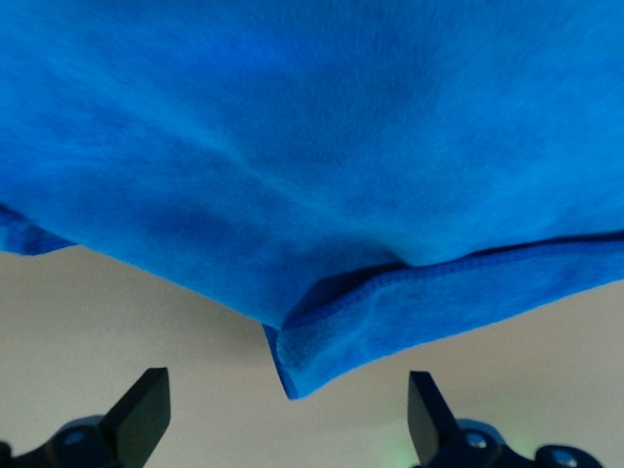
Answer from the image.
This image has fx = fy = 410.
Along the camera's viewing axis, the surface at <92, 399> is 25 cm out.
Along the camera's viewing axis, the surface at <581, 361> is 25 cm out.
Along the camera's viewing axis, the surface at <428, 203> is 15 cm out.
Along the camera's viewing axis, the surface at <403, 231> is 16 cm out.
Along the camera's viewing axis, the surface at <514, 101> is 13 cm out.
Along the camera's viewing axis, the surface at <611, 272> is 18 cm out.
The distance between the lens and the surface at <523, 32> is 11 cm.
